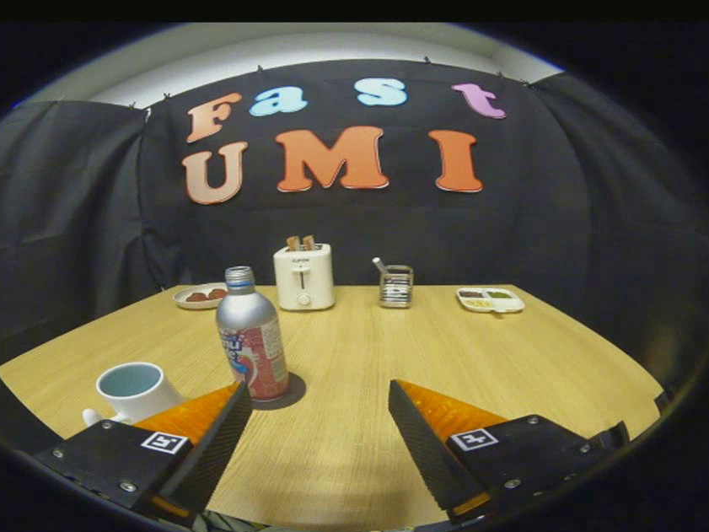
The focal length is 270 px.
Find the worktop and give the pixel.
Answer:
(353,374)

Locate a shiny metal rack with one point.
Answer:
[395,286]

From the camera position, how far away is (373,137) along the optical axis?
0.84 meters

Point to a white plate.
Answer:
(181,300)

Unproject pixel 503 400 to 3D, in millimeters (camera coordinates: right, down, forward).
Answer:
(203, 189, 267)

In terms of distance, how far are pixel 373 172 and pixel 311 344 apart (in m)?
0.67

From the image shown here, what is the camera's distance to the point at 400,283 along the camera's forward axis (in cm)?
65.6

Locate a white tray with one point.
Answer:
(491, 299)

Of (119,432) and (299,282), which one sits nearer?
(119,432)

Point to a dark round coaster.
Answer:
(288, 398)

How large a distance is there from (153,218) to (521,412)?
4.535 ft

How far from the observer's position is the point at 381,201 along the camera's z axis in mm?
873

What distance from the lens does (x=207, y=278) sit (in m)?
0.99

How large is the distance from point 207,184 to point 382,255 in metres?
0.75

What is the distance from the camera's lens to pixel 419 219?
0.87m

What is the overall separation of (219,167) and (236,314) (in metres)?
0.92

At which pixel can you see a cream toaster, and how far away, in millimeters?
[303,276], 597 millimeters

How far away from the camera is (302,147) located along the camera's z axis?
2.848ft

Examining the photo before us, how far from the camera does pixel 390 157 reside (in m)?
0.85

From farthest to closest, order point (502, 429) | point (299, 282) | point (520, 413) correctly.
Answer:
point (299, 282) > point (520, 413) > point (502, 429)

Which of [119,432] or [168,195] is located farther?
[168,195]

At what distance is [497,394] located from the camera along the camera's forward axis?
285 mm

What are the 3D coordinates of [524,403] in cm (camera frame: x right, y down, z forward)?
(23.3, 19.1, 25.2)
